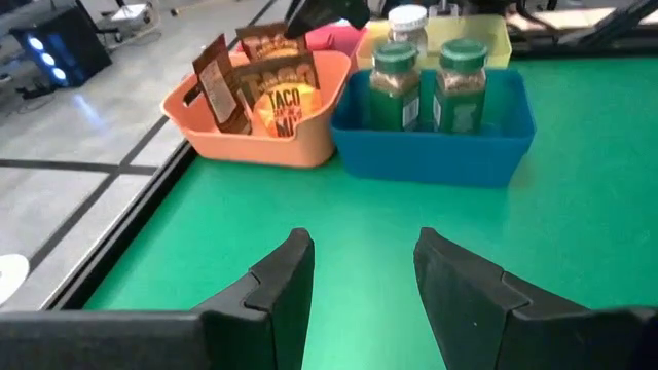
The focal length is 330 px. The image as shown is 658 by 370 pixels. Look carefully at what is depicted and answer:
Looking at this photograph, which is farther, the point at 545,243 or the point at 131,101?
the point at 131,101

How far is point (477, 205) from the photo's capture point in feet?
1.084

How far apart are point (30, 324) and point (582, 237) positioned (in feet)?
1.175

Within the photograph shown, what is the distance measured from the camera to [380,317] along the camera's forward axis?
0.858 ft

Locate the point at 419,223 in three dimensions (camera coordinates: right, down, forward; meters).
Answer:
(0.085, 0.034, 0.325)

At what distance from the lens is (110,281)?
1.034 feet

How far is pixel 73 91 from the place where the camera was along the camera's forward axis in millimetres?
2918

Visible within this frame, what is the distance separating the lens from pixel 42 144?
2353mm

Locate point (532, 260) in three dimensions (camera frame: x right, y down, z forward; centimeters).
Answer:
(17.0, 6.2, 28.1)

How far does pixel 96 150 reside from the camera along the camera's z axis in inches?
85.96

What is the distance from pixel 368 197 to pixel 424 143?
84 mm

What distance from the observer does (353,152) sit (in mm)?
345

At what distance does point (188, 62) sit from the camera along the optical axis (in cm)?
301.4

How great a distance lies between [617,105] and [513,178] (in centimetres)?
19.8

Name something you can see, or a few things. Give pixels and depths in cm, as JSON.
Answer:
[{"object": "white-capped jar", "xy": [408, 22], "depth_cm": 39.1}, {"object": "blue bin", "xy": [442, 139], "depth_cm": 30.3}]

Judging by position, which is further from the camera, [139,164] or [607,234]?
[139,164]

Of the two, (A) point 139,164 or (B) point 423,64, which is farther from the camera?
(A) point 139,164

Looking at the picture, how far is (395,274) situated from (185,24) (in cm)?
434.1
